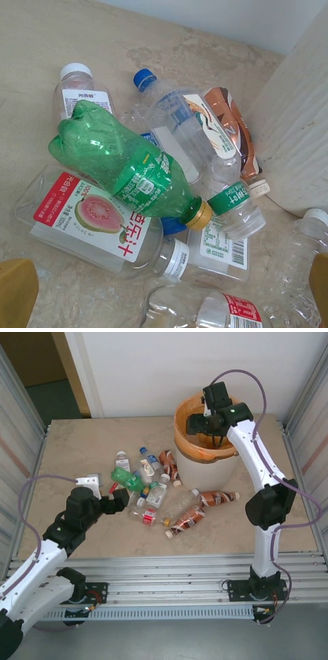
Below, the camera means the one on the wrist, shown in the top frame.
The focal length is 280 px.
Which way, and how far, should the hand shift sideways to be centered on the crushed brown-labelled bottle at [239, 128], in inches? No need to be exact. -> 4 in to the right
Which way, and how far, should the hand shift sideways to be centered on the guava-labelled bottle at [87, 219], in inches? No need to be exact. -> 3 in to the left
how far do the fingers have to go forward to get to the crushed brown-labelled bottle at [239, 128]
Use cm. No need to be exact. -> 29 cm
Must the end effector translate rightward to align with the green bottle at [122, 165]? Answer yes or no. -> No
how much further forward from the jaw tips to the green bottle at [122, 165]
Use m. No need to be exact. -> 0.14 m
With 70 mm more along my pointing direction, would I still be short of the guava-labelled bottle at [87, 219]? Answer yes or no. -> Yes
